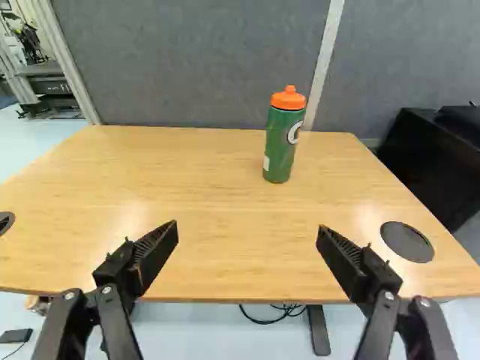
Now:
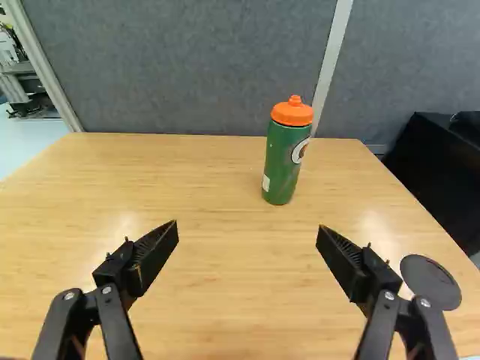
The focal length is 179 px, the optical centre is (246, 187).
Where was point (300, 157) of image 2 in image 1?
[295, 137]
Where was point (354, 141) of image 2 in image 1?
[348, 134]
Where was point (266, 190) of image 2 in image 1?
[266, 169]
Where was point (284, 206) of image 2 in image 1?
[282, 185]
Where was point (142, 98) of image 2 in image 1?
[156, 94]
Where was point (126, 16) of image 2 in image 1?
[145, 21]
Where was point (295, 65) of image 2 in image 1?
[292, 65]
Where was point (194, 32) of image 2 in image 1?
[204, 36]
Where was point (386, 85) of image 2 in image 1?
[376, 83]
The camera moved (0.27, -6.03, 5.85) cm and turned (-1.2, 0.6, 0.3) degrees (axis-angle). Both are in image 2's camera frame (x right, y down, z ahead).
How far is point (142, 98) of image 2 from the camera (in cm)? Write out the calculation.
Same point in image 1: (156, 94)
Lens distortion: small
Without the rotation = (156, 94) rotated by (1.2, -0.6, -0.3) degrees = (152, 89)
Disparity in x = 152 - 142 = 10 px
Pixels from centre = 152 - 246 = -94 px
Depth = (focal length * move right - pixels from centre * move ahead) / disparity = (179 * 0.27 - (-94) * 5.85) / 10 = (48.33 - (-549.9)) / 10 = 598.23 / 10 = 59.8 cm
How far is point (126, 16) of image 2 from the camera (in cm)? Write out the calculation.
Same point in image 1: (145, 21)
Lens distortion: too large to triangulate
Depth ~ 45.6 cm
